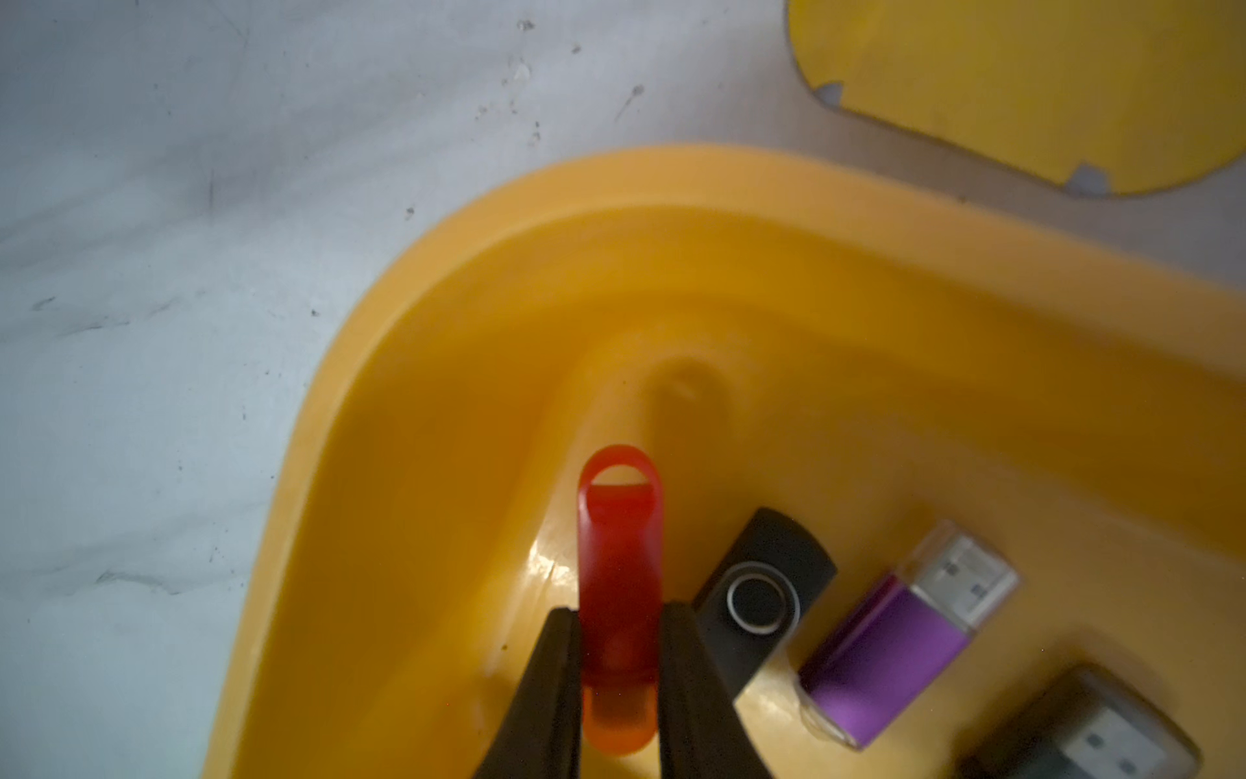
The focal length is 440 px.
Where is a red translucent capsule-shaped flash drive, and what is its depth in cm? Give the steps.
Position in the image: (629, 593)
Opposite edges: (579, 599), (661, 599)
Size in the image = 661 - 579 = 82 px
Real size ≈ 1.5 cm
Distance from the camera = focal length × real size / size in the image = 440 × 1.5 / 82 = 8.0 cm
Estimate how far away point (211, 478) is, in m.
0.158
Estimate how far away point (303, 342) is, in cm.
14.2
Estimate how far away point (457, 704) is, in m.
0.124
